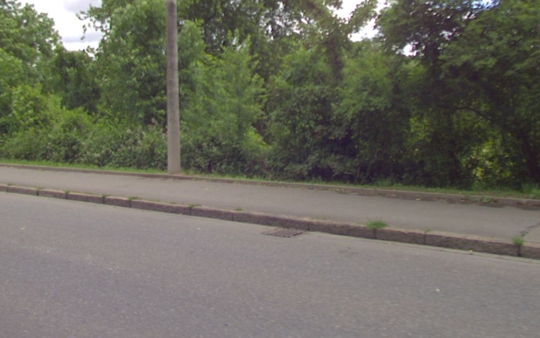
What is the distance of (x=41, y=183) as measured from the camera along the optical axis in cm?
1338

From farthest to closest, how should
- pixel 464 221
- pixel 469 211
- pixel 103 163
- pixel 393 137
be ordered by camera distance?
pixel 103 163 > pixel 393 137 > pixel 469 211 > pixel 464 221

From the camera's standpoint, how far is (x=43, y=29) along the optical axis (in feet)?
174

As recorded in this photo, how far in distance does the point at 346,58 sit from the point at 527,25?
3767mm

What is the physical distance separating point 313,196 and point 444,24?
3444 millimetres

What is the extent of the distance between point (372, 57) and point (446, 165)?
2.56 metres

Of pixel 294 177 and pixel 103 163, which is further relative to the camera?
pixel 103 163

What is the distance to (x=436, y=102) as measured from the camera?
36.8 feet

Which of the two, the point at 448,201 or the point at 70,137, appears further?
the point at 70,137

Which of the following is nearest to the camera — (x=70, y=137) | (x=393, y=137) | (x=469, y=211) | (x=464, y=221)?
(x=464, y=221)

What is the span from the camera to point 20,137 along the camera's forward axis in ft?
59.5

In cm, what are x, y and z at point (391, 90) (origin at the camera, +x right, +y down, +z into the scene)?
(220, -140, 1097)

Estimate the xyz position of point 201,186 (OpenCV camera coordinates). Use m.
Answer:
(-1.42, 0.33, 12.01)

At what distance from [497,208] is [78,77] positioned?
27.6m

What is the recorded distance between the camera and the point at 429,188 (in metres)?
10.3

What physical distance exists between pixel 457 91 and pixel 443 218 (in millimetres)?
3174

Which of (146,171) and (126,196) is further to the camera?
(146,171)

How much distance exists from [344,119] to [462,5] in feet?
10.7

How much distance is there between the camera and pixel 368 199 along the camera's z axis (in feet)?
31.7

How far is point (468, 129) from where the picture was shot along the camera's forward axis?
11390mm

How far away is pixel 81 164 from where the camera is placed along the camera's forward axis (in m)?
18.2

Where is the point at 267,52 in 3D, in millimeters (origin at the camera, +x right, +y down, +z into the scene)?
(-121, -5326, 27572)

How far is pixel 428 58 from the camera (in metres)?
10.9
